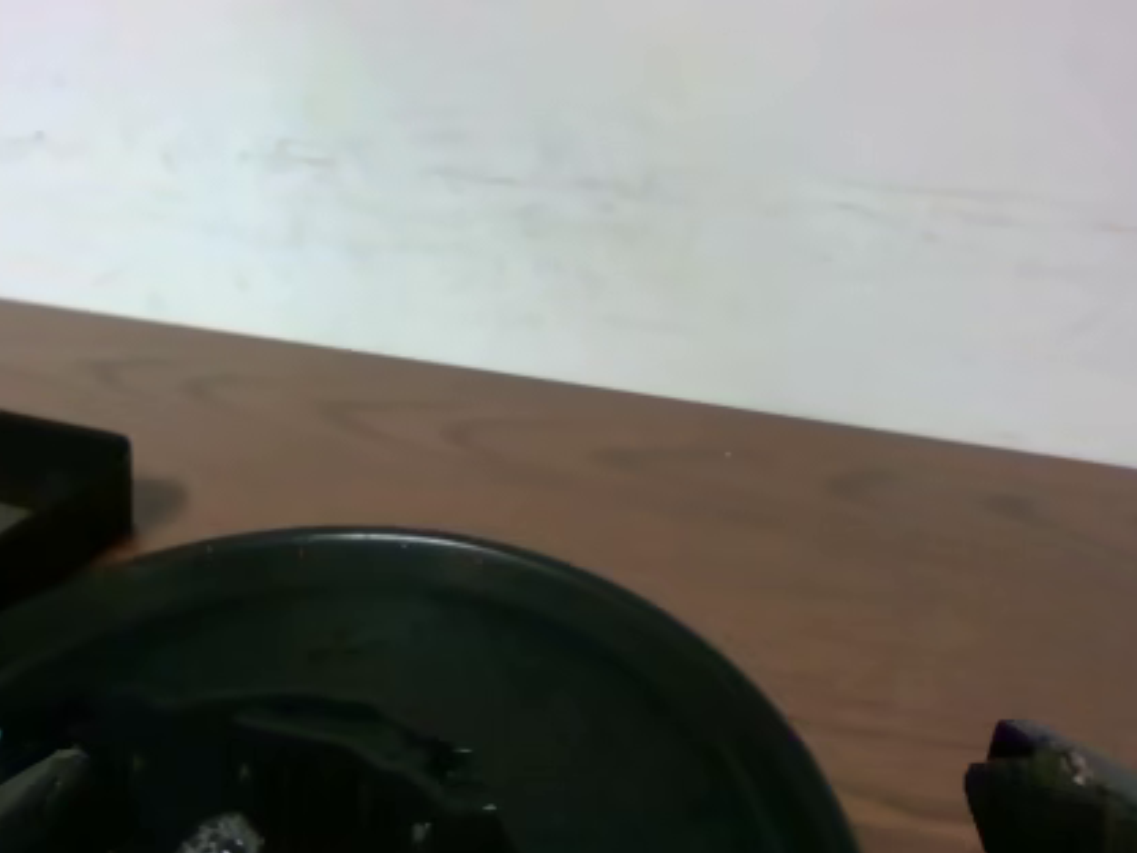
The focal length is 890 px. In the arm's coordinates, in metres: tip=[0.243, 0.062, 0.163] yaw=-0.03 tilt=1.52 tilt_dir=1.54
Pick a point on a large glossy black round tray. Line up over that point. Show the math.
Large glossy black round tray: at (522, 786)
Spot straight below the gripper: below the image
Error right in the image ≈ 0.003 m
Error up in the image ≈ 0.162 m
Image right, in the arm's axes = (cos(yaw), sin(yaw)) = (cos(-0.03), sin(-0.03)) = (1.000, -0.030)
Image up, in the arm's axes = (-sin(yaw), cos(yaw)) = (0.030, 1.000)
Move = error right × image right + error up × image up = 0.003 × (1.000, -0.030) + 0.162 × (0.030, 1.000) = (0.008, 0.162) m
Goal = tip + move = (0.243, 0.062) + (0.008, 0.162) = (0.251, 0.224) m
Length of the move = √(0.008² + 0.162²) = 0.162 m
Lined up already (within 0.02 m)? 0.162 ≥ 0.02, so no
